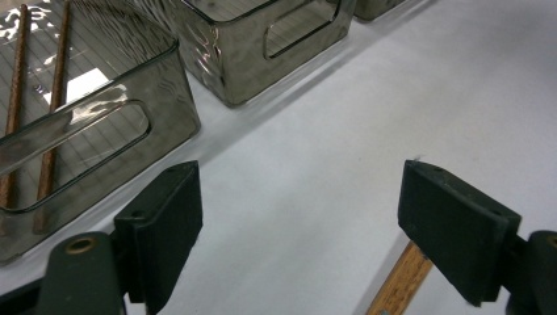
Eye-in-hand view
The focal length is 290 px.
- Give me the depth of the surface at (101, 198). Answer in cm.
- 18.5cm from the camera.
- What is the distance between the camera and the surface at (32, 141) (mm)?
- The depth is 128mm.
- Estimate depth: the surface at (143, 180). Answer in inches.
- Looks like 7.7in.
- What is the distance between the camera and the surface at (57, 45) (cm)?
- Its depth is about 26.6cm.
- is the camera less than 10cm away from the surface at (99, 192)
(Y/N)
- N
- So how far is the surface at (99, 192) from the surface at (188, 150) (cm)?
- Estimated: 6.3cm.
